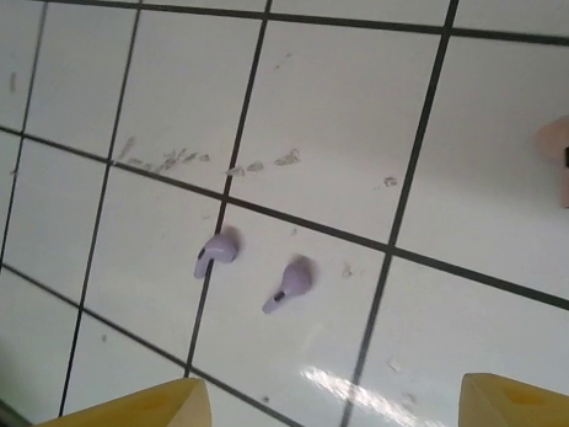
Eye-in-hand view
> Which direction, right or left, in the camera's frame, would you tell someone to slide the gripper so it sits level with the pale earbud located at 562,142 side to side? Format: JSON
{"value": "right"}
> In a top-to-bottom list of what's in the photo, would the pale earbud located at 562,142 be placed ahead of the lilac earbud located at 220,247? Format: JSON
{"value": "yes"}
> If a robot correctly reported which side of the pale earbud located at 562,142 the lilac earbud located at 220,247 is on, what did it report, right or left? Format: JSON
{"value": "left"}
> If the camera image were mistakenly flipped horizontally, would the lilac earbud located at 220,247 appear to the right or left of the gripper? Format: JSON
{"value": "right"}
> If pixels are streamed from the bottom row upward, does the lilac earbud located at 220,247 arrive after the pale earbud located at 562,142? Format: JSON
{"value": "no"}
